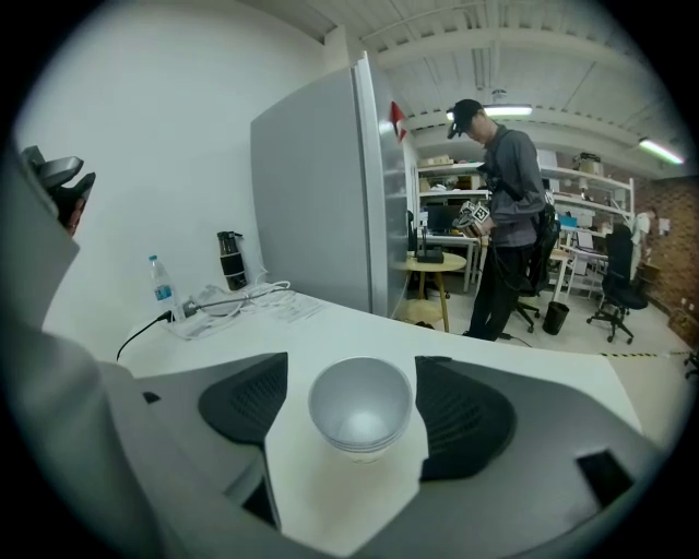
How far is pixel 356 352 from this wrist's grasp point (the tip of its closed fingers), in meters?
0.210

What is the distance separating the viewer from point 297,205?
0.537 metres

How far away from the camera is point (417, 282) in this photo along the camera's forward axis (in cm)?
235.2

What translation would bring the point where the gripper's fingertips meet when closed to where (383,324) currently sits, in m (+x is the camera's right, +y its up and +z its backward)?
(0.087, -0.063, -0.265)

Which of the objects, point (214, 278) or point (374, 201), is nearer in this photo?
point (374, 201)

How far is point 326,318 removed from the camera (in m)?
0.415

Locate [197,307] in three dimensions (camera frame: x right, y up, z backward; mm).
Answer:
(-473, -101, -401)

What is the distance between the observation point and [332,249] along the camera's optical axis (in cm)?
52.9

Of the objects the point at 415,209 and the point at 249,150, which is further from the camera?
the point at 415,209

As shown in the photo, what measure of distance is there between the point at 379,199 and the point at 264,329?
0.445m

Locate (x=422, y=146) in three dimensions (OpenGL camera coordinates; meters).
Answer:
(1.468, 2.590, -2.682)

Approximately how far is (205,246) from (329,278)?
0.569 meters

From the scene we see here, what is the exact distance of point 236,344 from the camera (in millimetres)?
320

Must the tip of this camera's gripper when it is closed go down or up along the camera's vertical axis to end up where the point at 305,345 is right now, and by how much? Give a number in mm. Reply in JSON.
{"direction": "down", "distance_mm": 93}

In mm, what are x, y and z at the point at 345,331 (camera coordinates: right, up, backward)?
(-8, -127, -360)

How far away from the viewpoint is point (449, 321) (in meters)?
1.562

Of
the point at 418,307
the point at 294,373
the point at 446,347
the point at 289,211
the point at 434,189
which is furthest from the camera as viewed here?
the point at 434,189

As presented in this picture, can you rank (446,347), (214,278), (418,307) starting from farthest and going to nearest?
(418,307) → (214,278) → (446,347)

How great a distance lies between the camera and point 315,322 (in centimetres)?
39.9

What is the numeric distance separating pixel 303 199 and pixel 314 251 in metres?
0.184

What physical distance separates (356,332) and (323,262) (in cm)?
28.7

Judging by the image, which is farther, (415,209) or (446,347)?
(415,209)

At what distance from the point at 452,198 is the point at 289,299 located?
10.992 feet

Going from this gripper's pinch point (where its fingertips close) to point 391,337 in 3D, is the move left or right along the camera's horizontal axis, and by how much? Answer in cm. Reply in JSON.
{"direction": "right", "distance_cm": 9.5}

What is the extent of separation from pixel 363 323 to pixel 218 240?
71.4 cm

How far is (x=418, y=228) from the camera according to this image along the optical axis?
8.805 ft

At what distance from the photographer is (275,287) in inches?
24.51
